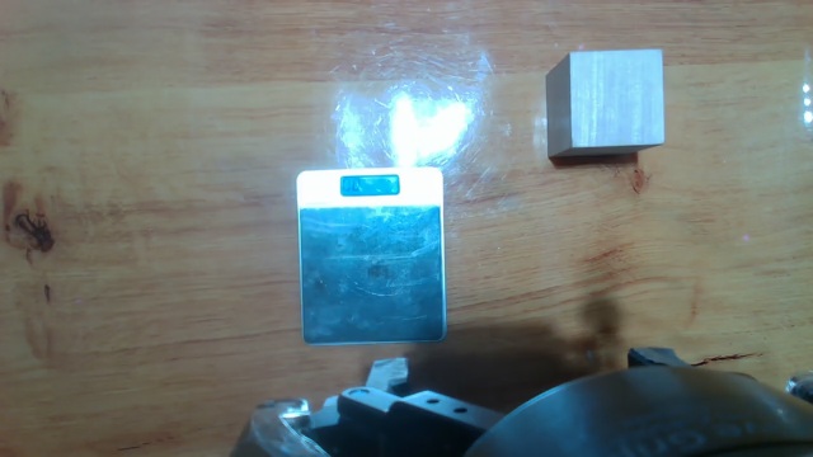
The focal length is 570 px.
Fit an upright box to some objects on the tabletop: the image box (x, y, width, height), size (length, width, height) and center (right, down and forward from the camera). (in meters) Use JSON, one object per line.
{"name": "gray metal cube", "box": [546, 50, 118, 107], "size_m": [0.064, 0.064, 0.058], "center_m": [0.130, -0.080, 0.392]}

